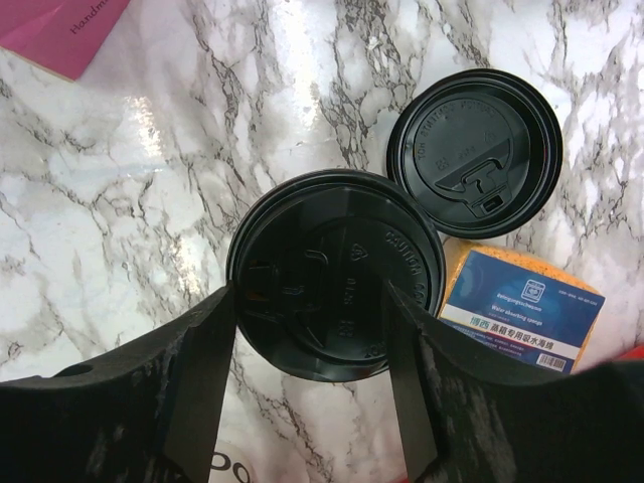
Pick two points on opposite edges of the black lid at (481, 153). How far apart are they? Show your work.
True span ≈ 9.3 cm
Edges: (423, 91), (536, 212)
Span in the image = √((536 − 423)² + (212 − 91)²) = 166 px
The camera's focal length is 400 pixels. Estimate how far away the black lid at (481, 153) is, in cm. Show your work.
Depth = focal length × true span ÷ span in the image = 400 × 9.3 ÷ 166 = 22.4 cm
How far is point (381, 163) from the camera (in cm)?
26.0
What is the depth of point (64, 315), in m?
0.27
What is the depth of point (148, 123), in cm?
24.8
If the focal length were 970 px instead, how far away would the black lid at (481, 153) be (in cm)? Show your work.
Depth = focal length × true span ÷ span in the image = 970 × 9.3 ÷ 166 = 54.3 cm
